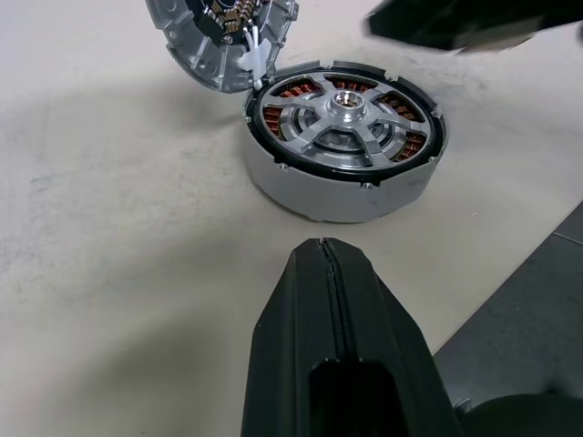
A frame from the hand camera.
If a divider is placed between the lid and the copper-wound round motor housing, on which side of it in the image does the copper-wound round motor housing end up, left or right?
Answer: Right
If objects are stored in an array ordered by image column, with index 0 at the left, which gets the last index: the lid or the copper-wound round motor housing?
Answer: The copper-wound round motor housing
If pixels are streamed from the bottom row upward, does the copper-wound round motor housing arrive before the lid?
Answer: Yes
